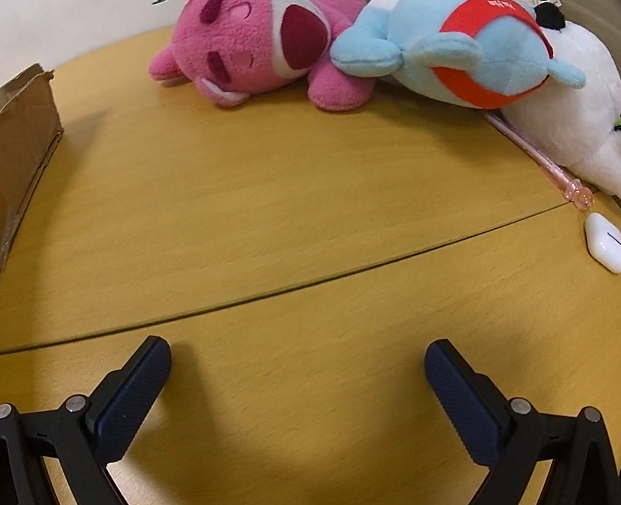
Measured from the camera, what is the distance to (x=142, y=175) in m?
0.178

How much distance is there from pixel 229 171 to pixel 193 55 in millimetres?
119

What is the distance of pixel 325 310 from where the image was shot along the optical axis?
0.128 m

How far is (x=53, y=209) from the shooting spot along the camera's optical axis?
0.160 m

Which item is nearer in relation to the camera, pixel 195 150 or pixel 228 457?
pixel 228 457

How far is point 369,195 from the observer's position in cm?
17.1

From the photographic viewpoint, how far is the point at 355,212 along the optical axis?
16.2cm

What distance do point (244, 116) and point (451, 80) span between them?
0.158m

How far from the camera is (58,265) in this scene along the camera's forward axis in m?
0.133

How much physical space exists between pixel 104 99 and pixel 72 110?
0.167 feet

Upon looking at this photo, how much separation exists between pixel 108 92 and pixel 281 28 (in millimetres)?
259

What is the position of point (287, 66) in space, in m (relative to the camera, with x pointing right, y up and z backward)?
(-0.016, 0.147, -0.206)

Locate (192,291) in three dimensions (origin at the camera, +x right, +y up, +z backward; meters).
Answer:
(-0.054, -0.018, -0.130)

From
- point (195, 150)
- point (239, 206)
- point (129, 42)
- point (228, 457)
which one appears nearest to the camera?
point (228, 457)

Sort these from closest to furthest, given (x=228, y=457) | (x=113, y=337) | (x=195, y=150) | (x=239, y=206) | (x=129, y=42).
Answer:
(x=228, y=457) < (x=113, y=337) < (x=239, y=206) < (x=195, y=150) < (x=129, y=42)

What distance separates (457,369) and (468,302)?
0.180 ft

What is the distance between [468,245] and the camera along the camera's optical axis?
0.498 ft

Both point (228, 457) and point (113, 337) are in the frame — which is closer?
point (228, 457)

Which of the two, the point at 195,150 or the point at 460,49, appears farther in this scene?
the point at 195,150

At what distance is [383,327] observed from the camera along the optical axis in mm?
124

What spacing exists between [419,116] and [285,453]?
263mm

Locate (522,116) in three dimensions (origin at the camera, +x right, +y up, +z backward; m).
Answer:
(0.193, 0.121, -0.202)

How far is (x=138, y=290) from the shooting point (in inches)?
5.06
